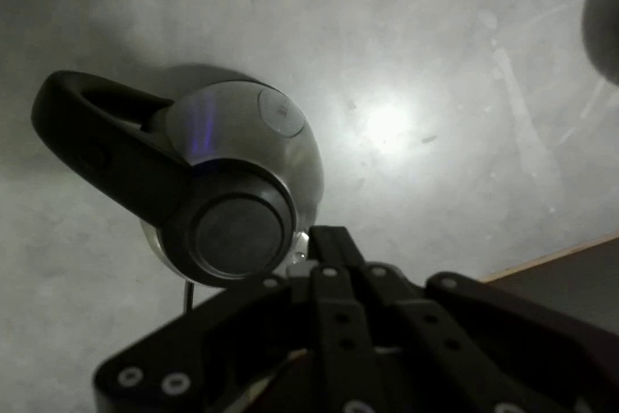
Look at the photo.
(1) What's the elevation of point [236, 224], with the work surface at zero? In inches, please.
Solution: 9.9 inches
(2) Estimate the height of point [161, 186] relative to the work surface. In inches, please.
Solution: 9.6 inches
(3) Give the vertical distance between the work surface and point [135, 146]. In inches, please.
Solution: 9.4 inches
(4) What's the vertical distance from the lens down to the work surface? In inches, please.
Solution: 17.9 inches
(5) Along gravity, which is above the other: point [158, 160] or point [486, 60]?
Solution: point [158, 160]
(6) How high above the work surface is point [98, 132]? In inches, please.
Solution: 9.3 inches
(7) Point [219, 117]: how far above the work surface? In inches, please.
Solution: 7.4 inches
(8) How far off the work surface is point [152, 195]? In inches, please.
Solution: 9.6 inches
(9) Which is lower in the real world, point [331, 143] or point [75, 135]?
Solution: point [331, 143]
